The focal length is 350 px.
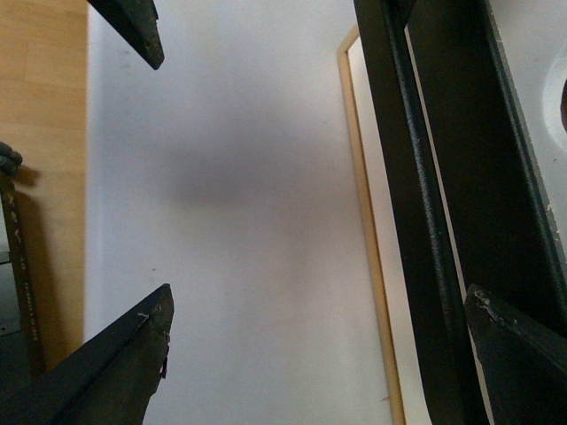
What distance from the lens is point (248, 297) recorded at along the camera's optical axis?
23.0cm

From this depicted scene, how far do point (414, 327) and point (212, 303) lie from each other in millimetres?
142

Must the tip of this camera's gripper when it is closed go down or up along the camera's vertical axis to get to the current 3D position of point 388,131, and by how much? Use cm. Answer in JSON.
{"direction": "up", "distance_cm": 5.1}

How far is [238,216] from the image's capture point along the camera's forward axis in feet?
0.792

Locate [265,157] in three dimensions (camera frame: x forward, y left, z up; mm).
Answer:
(260, 14, 44)

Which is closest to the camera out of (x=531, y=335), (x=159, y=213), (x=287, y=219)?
(x=531, y=335)

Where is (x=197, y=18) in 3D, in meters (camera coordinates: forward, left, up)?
(0.269, 0.067, 0.153)

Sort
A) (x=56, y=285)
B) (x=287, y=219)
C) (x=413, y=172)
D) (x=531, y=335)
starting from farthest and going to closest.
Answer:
(x=56, y=285)
(x=287, y=219)
(x=413, y=172)
(x=531, y=335)

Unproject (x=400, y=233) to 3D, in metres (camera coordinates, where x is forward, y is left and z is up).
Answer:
(0.112, -0.037, -0.005)

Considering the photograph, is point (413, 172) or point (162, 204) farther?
point (162, 204)

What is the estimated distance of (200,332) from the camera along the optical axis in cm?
21.4

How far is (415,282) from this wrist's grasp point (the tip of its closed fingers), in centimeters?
3.3

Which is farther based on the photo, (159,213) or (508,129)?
(159,213)

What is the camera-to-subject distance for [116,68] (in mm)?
235

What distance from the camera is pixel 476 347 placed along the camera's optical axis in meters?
0.094

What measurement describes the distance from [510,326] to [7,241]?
0.901 meters

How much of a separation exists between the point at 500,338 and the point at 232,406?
17.2 centimetres

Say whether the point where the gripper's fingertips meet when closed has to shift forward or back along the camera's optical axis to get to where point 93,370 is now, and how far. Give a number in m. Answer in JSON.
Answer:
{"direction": "back", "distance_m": 0.032}

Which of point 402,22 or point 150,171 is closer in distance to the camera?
point 402,22

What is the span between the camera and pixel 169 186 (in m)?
0.229

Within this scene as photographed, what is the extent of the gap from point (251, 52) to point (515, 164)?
0.772 ft

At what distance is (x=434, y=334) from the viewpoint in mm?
102

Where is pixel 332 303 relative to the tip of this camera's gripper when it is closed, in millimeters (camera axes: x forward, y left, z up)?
(150, -27, -39)

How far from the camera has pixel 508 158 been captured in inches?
3.73

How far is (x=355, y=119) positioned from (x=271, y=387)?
0.675ft

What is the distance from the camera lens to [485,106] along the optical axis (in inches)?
3.94

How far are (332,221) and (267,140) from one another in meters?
0.079
